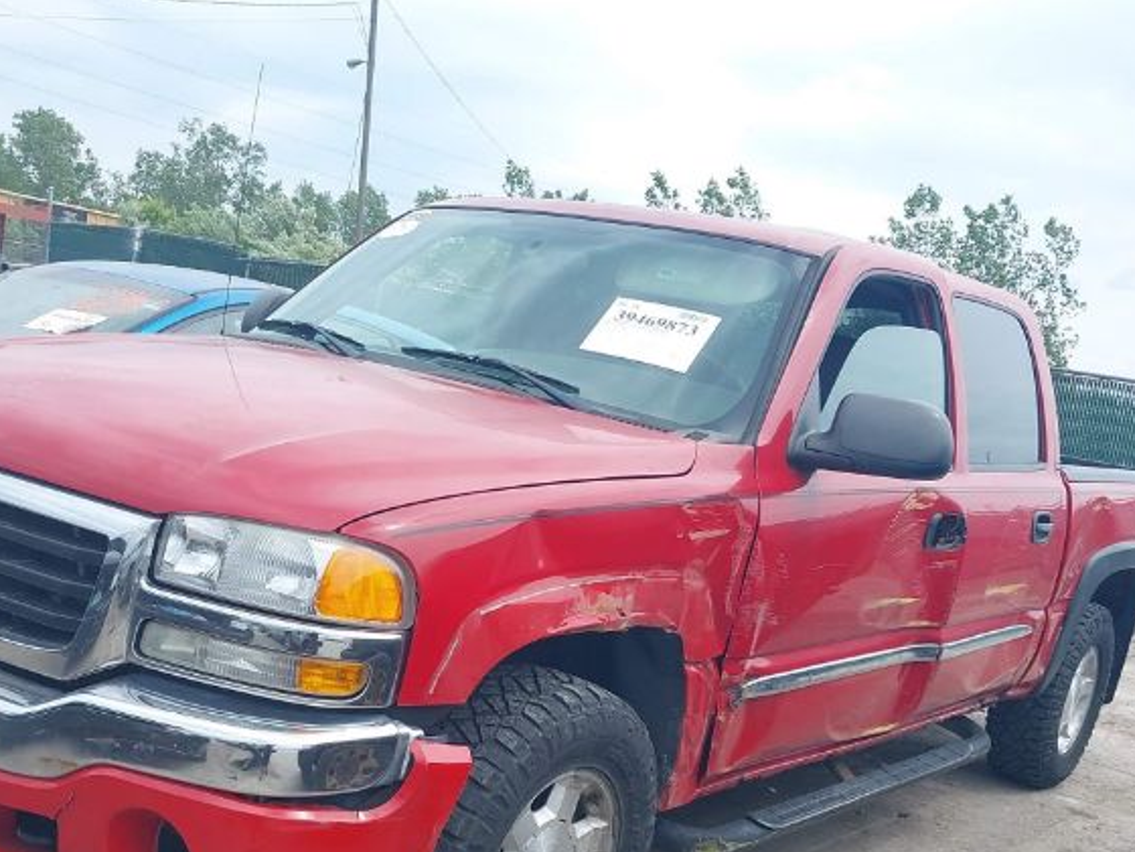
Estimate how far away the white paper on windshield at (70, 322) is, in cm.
657.8
